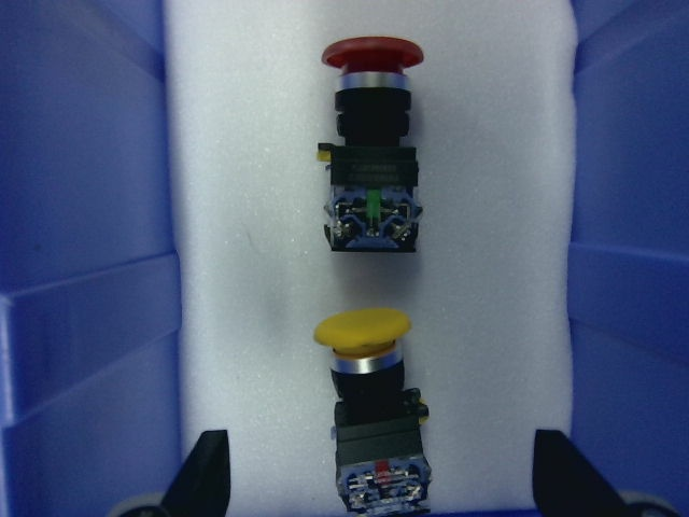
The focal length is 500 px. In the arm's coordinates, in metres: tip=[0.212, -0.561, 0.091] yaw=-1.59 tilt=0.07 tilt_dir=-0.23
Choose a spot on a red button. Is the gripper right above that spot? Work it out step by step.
Red button: pixel (369, 53)
Spot straight below the gripper: (379, 406)
Offset right in the image ≈ -0.002 m
Offset up in the image ≈ 0.130 m
Image right, in the arm's axes = (cos(yaw), sin(yaw)) = (cos(-1.59), sin(-1.59)) = (-0.019, -1.000)
Image up, in the arm's axes = (-sin(yaw), cos(yaw)) = (1.000, -0.019)
Move = offset right × image right + offset up × image up = -0.002 × (-0.019, -1.000) + 0.130 × (1.000, -0.019) = (0.130, 0.000) m
Goal = tip + move = (0.212, -0.561) + (0.130, 0.000) = (0.342, -0.561) m
Distance to move = √(0.130² + 0.000²) = 0.130 m
Lined up (within 0.02 m)? 0.130 ≥ 0.02, so no
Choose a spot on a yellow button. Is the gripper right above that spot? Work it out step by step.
Yellow button: pixel (357, 333)
Spot straight below the gripper: (379, 406)
Offset right in the image ≈ -0.008 m
Offset up in the image ≈ 0.028 m
Image right, in the arm's axes = (cos(yaw), sin(yaw)) = (cos(-1.59), sin(-1.59)) = (-0.019, -1.000)
Image up, in the arm's axes = (-sin(yaw), cos(yaw)) = (1.000, -0.019)
Move = offset right × image right + offset up × image up = -0.008 × (-0.019, -1.000) + 0.028 × (1.000, -0.019) = (0.028, 0.007) m
Goal = tip + move = (0.212, -0.561) + (0.028, 0.007) = (0.240, -0.554) m
Distance to move = √(0.028² + 0.007²) = 0.029 m
Lined up (within 0.02 m)? 0.029 ≥ 0.02, so no
